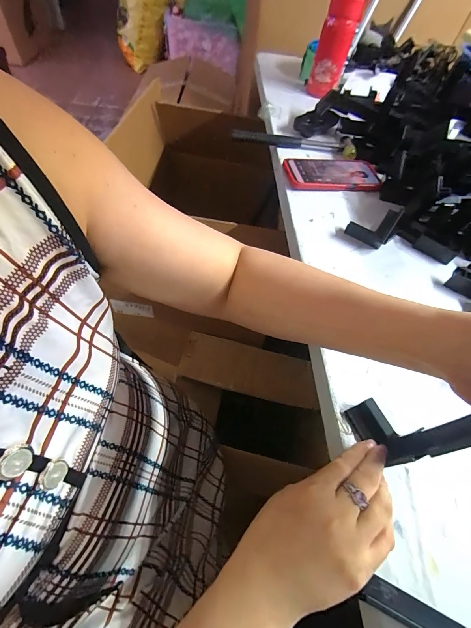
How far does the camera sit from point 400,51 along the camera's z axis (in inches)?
32.29

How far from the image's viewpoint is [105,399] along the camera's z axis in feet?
0.89

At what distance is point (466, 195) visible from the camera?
0.44 metres

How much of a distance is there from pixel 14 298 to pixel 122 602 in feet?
1.19

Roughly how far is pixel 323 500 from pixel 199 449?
1.065 feet

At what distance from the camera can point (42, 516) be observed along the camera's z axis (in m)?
0.21

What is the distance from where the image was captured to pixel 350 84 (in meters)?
0.78

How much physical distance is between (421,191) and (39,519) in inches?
24.31

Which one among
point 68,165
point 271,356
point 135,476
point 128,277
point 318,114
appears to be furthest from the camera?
point 271,356

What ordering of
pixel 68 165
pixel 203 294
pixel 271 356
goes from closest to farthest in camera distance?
pixel 68 165
pixel 203 294
pixel 271 356

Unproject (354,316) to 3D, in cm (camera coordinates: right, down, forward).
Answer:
(9.1, 0.2, 22.9)

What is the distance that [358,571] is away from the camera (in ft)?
0.64

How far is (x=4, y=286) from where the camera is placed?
0.18m

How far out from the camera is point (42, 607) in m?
0.26

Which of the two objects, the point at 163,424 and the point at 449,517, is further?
the point at 163,424

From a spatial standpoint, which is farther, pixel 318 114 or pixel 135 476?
pixel 318 114

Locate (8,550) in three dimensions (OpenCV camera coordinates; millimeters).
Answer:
(-148, 153, 193)

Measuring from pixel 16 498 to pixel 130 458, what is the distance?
0.14 meters

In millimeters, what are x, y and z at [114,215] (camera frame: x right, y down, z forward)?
(-88, -72, 218)

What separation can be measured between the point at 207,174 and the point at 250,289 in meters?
1.00

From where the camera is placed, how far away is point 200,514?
1.611 ft

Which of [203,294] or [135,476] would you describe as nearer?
[203,294]

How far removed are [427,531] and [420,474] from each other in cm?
4.2
